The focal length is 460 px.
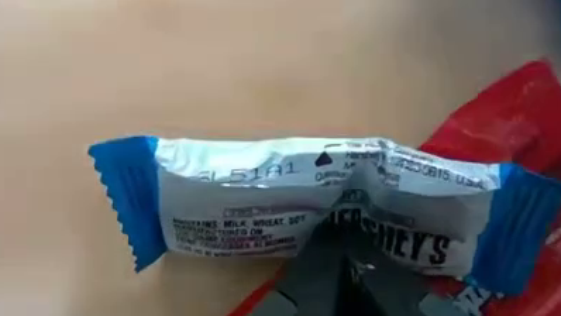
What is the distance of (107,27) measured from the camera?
11.1cm

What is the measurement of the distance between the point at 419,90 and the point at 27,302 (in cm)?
10.4

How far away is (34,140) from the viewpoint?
0.357 ft

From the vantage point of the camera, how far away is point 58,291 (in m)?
0.106

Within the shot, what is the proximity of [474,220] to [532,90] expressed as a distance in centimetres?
3.6

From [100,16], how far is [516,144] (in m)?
0.102

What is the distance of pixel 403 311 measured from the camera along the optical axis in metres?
0.066

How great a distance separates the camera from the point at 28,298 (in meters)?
0.106

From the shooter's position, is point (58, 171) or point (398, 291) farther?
point (58, 171)

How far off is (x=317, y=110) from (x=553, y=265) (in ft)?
0.213

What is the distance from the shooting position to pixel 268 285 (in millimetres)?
104

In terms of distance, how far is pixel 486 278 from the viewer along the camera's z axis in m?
0.098

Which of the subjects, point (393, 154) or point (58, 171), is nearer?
point (393, 154)

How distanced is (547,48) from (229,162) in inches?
3.24

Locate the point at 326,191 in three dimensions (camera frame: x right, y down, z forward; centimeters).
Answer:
(0.9, 0.7, 9.1)

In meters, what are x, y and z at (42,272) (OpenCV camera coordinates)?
(-0.055, 0.027, 0.106)

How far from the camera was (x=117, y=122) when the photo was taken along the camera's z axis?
4.29 inches

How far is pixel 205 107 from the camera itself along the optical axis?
109 mm

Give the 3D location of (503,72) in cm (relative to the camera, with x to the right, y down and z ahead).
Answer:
(5.4, -2.1, 10.9)

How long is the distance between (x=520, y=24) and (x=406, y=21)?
2.8cm
